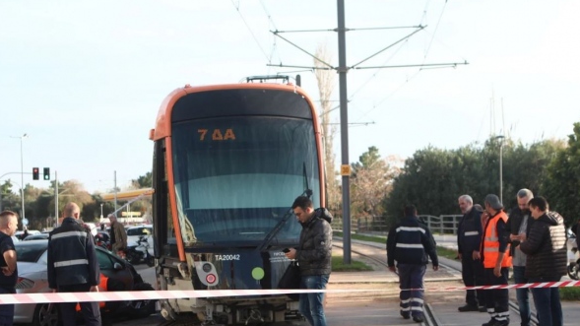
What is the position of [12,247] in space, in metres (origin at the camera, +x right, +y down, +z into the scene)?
(-3.09, 0.94, 9.75)

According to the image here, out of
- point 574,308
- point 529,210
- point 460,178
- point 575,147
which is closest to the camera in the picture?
point 529,210

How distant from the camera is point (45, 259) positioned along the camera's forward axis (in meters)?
13.4

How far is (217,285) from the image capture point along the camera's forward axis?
10452 millimetres

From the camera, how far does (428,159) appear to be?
5789 centimetres

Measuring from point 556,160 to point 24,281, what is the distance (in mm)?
33717

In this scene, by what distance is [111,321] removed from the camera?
13.7m

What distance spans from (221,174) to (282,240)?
1207 mm

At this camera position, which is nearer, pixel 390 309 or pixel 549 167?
pixel 390 309

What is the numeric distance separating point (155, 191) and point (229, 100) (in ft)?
5.30

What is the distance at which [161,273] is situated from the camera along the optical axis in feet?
39.2

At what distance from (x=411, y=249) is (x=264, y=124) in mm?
2890

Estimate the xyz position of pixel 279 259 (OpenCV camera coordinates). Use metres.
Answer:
(-0.13, 1.18, 10.59)

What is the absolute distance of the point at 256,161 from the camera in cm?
1132

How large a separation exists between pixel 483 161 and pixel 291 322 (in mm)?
47663

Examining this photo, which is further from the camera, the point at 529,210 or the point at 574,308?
the point at 574,308

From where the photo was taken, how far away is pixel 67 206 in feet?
32.7

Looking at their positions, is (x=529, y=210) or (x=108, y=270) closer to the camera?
(x=529, y=210)

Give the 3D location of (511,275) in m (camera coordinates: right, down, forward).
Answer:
(5.27, 2.67, 20.49)

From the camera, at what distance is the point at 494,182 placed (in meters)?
58.3

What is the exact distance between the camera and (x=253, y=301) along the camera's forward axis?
10.5 meters

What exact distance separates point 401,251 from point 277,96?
2.95 meters

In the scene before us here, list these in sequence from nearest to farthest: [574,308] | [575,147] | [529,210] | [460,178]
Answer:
[529,210] → [574,308] → [575,147] → [460,178]
